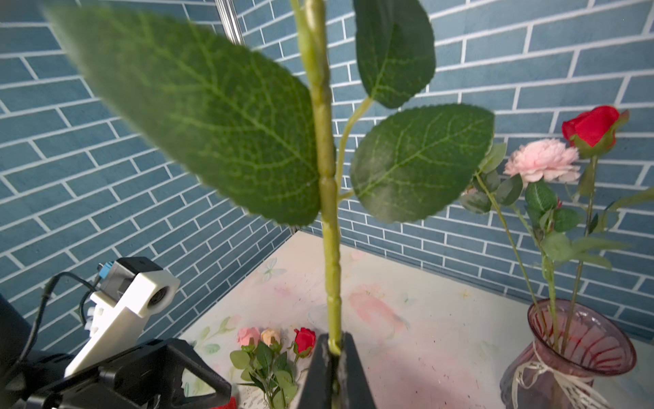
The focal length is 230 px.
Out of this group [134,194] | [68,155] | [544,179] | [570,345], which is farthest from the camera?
[134,194]

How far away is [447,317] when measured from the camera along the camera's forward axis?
575 millimetres

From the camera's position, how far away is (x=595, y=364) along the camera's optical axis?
1.005ft

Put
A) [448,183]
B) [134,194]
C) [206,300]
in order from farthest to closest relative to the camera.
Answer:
1. [206,300]
2. [134,194]
3. [448,183]

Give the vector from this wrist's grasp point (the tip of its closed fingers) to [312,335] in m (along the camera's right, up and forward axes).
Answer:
(-0.047, -0.227, 0.469)

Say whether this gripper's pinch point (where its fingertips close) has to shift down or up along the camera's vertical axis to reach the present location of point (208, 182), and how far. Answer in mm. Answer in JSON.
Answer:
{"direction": "up", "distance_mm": 57}

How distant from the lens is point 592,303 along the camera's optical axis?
20.01 inches

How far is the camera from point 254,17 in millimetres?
649

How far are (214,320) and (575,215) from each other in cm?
84.2

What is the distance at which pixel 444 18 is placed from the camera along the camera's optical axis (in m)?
0.42

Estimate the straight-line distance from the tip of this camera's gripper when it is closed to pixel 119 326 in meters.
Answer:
0.20

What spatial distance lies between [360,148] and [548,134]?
20.50 inches

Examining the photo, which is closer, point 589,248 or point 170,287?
point 170,287

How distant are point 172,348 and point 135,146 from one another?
1.816 ft

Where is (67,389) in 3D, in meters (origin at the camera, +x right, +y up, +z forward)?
(-0.187, -0.115, 0.161)

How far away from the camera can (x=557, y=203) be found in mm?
303

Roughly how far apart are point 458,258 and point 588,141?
39.9 cm

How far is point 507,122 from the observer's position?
439mm

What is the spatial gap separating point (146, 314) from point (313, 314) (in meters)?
0.51

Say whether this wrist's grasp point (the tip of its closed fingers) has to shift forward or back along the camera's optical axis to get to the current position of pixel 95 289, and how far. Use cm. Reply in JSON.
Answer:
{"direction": "forward", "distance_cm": 10.1}

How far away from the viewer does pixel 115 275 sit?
19.0cm

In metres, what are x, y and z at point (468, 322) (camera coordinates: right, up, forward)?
(0.327, -0.245, 0.555)

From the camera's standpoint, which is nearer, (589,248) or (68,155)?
(589,248)

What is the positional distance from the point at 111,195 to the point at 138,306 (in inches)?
21.01

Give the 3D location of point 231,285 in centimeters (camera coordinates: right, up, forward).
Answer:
(-37.5, -25.1, 85.5)

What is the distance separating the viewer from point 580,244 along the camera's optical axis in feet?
0.93

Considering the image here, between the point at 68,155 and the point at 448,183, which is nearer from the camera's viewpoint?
the point at 448,183
